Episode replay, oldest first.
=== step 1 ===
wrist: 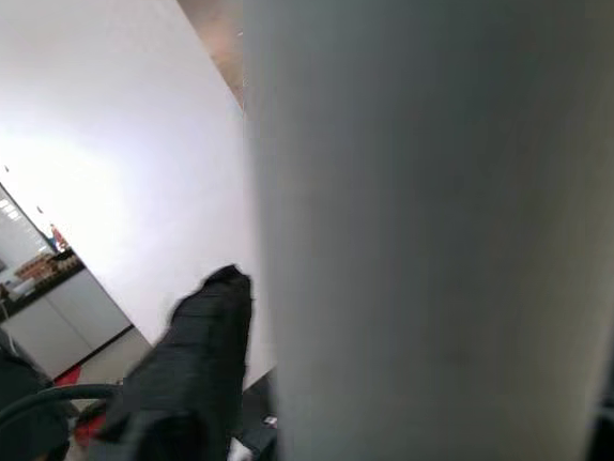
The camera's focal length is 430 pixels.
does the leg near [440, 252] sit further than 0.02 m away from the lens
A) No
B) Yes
B) Yes
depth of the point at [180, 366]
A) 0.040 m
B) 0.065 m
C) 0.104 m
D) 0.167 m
B) 0.065 m
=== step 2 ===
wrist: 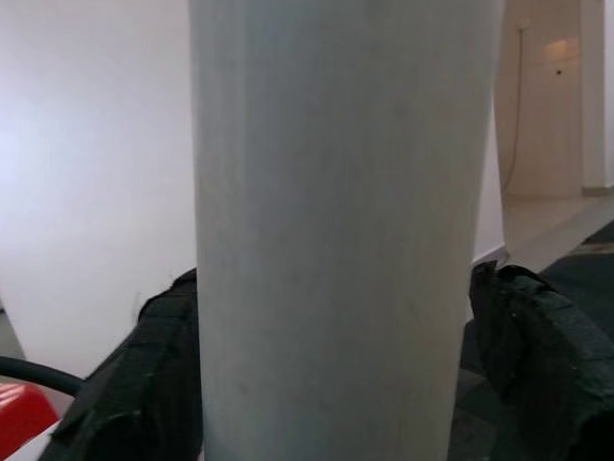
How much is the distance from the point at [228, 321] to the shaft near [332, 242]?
0.019 m.
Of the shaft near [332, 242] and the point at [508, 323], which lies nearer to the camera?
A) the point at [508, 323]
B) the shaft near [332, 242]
B) the shaft near [332, 242]
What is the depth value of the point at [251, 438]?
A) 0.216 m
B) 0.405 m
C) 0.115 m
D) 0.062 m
D) 0.062 m
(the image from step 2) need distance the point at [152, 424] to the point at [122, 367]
0.010 m.
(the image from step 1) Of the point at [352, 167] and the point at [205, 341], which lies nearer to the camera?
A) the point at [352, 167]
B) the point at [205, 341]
A) the point at [352, 167]
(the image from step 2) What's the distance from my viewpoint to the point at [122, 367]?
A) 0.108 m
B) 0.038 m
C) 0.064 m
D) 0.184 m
C) 0.064 m
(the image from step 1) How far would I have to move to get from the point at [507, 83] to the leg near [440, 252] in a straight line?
0.018 m.
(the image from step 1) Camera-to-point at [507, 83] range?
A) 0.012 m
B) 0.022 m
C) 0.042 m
C) 0.042 m
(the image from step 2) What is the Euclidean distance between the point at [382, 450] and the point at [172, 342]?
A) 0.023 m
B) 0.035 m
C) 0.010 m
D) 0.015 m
B) 0.035 m
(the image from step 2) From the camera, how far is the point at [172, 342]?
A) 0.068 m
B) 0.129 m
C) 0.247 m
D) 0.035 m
A) 0.068 m
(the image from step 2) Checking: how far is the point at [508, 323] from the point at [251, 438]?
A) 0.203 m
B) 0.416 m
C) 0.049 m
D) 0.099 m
C) 0.049 m
